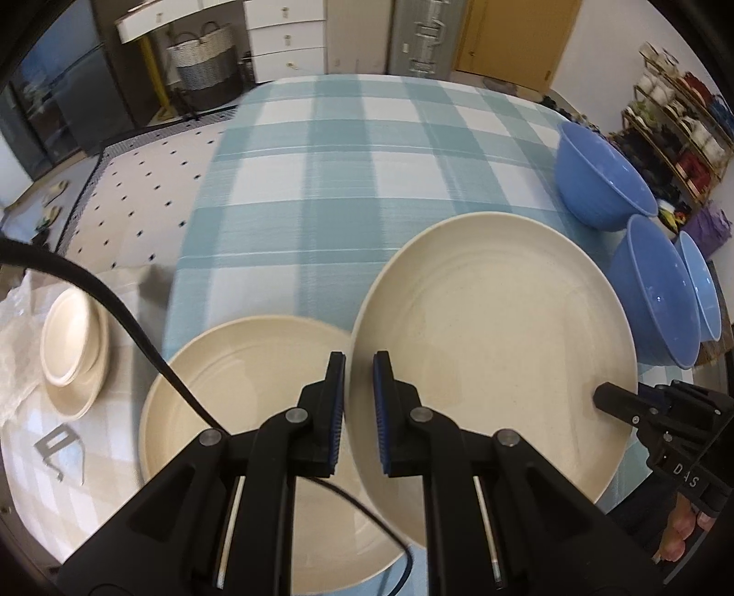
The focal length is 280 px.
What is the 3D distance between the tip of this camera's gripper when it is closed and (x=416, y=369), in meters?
0.045

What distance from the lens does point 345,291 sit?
0.257 meters

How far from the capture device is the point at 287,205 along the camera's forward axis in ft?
0.982

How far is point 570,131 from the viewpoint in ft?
0.954

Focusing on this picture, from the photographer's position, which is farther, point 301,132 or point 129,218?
point 129,218

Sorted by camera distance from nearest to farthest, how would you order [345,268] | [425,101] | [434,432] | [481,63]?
[434,432] < [345,268] < [425,101] < [481,63]

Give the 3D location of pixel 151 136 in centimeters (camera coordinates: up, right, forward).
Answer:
(97.3, -133.6, 123.3)

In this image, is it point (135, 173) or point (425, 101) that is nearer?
point (425, 101)

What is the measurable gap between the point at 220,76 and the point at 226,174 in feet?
5.189

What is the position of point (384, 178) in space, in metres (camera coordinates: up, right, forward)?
(0.135, 0.031, 0.326)

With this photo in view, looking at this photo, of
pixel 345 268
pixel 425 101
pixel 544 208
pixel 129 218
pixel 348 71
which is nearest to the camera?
pixel 345 268

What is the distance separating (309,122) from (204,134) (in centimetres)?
127.4

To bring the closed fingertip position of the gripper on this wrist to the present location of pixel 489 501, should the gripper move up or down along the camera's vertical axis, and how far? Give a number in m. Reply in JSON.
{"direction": "down", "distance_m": 0.023}

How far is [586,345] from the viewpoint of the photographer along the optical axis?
163 millimetres

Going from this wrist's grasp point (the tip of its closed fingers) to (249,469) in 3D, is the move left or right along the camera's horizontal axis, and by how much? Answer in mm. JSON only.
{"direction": "left", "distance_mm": 26}

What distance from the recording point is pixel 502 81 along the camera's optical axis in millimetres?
1812

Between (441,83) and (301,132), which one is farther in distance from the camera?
(441,83)

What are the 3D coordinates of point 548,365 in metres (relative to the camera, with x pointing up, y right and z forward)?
(-0.056, 0.137, 0.166)

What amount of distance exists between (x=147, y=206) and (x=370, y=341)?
1.353 m

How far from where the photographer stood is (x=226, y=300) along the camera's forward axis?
247mm

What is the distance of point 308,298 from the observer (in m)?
0.253

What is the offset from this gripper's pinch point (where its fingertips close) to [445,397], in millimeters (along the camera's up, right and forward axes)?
(-30, 52, 24)

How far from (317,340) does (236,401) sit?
0.086 metres

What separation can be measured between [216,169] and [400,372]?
0.350 m

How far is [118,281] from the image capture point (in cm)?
35.4

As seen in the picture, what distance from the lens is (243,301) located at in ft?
0.813

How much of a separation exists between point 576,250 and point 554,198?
0.844ft
